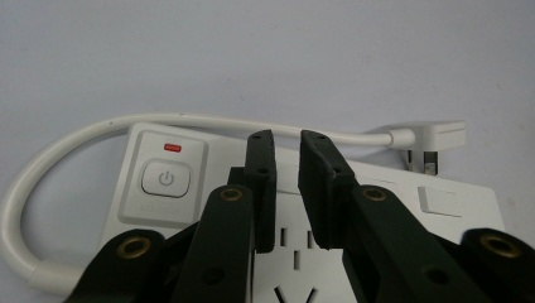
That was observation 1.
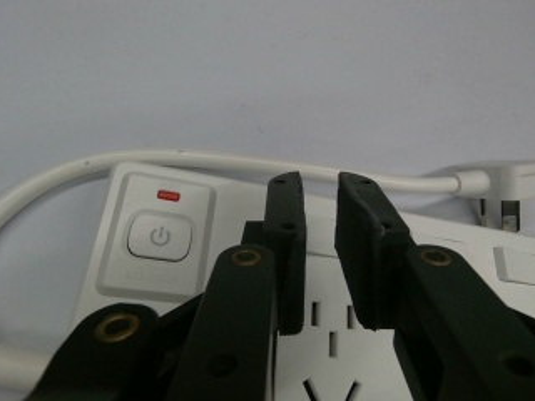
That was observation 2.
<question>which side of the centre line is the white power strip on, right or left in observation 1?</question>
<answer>left</answer>
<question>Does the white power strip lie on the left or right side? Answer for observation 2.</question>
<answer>left</answer>
